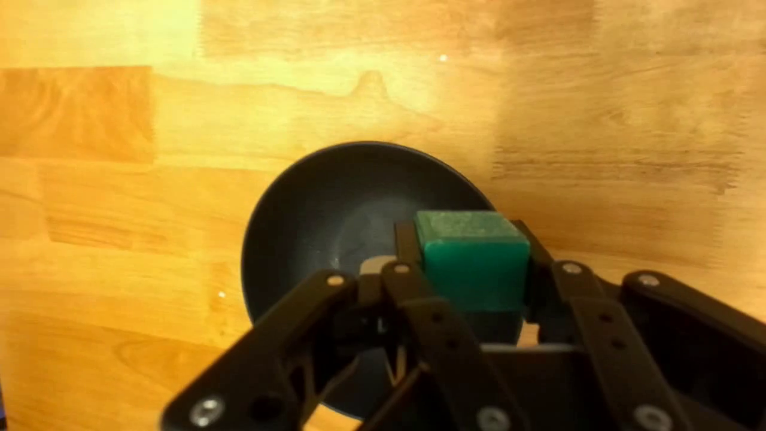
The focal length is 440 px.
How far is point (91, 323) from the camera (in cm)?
40.7
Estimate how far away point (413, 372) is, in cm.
8.8
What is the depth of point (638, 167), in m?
0.260
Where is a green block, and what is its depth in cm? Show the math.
Location: (476, 275)
Edge pixels: (423, 261), (527, 261)
Apparent size = 527 - 423 = 104 px
True size: about 3.4 cm
Depth = focal length * true size / apparent size = 440 * 3.4 / 104 = 14.4 cm
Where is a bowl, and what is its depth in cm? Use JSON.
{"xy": [318, 203], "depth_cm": 28.1}
